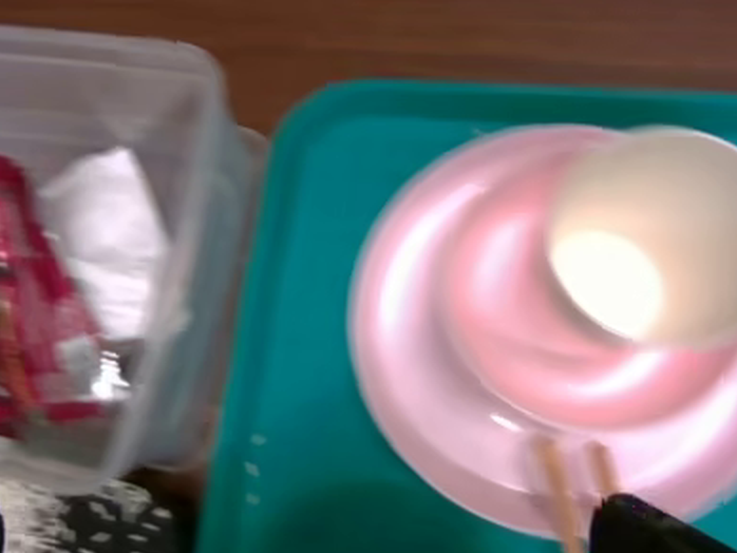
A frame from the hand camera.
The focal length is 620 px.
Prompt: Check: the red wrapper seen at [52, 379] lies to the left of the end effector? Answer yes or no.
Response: yes

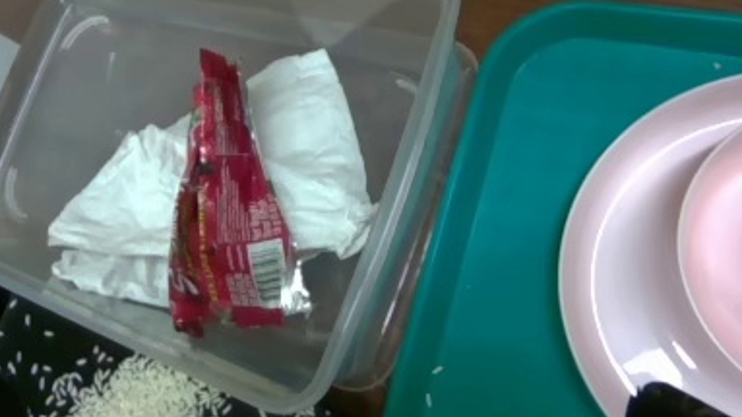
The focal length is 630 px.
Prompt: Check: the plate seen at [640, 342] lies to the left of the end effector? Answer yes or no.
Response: no

